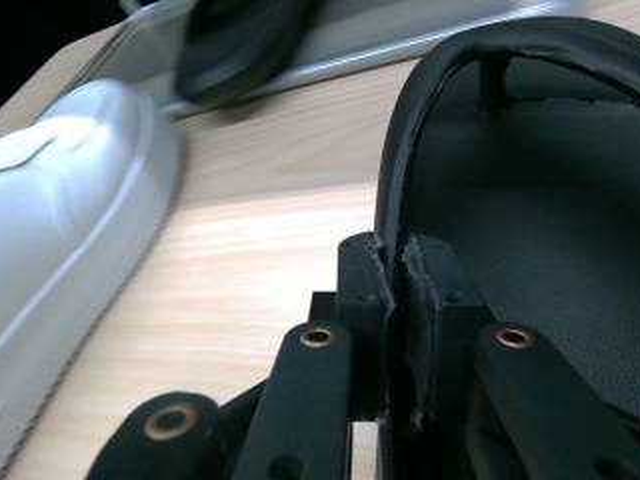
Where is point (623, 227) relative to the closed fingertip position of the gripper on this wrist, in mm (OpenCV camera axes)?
(75, -13, 13)

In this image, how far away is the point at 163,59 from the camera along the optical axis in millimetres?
421

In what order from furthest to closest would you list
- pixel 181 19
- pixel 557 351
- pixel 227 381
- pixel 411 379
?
pixel 181 19
pixel 227 381
pixel 411 379
pixel 557 351

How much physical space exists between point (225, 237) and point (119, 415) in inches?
3.68

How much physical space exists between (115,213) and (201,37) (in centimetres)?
15.6

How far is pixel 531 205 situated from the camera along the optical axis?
14.9cm

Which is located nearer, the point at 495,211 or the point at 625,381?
the point at 625,381

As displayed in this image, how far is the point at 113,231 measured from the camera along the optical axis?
235mm

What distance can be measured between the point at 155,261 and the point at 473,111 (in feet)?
0.59

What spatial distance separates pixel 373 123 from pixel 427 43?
0.193ft

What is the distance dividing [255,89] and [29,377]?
19.9 cm

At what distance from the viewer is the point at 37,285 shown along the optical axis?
0.679ft

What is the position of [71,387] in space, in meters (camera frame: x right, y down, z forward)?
(-0.117, 0.070, 0.213)

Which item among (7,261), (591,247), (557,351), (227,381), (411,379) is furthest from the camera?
(7,261)

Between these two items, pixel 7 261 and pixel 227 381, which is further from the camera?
pixel 7 261

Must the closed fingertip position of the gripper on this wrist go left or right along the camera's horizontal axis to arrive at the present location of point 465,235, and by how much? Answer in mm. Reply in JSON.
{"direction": "right", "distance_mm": 36}

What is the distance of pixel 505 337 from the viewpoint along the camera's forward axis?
0.07 metres

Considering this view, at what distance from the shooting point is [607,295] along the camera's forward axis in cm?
11.1

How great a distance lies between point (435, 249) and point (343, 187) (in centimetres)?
12.6

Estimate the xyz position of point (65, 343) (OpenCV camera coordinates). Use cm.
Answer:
(-12.2, 5.0, 21.8)

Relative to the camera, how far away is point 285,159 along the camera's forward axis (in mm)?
249

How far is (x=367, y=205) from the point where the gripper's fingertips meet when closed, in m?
0.09

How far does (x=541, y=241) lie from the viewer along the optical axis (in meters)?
0.14

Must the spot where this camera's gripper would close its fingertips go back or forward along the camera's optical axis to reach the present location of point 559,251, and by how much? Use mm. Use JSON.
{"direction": "forward", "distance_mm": 19}

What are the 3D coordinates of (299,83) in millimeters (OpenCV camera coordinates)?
(-13, -103, 285)

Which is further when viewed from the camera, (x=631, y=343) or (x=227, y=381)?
(x=227, y=381)

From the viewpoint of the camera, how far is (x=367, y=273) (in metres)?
0.09
